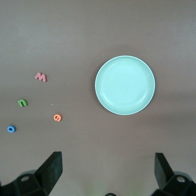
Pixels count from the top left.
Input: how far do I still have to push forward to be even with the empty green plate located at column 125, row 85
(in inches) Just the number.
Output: 15.3
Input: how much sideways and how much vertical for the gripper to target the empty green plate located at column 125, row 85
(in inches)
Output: 1.2 to the right / 2.4 up
